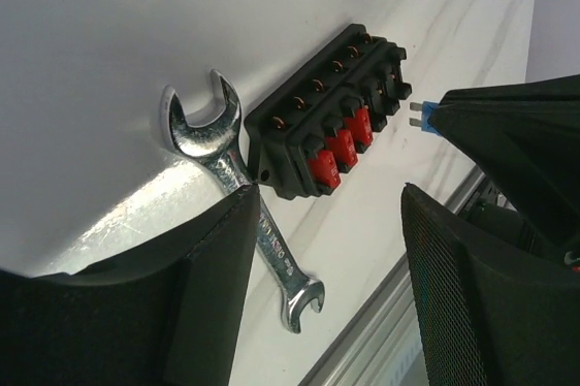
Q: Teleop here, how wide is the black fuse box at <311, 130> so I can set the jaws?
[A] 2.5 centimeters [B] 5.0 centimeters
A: B
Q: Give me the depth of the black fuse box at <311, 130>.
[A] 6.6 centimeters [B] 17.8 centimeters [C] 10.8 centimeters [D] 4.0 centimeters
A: B
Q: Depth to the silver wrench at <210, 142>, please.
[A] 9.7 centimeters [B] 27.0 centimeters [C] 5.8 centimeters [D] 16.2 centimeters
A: D
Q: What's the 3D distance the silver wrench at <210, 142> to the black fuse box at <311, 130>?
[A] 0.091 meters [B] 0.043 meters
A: B
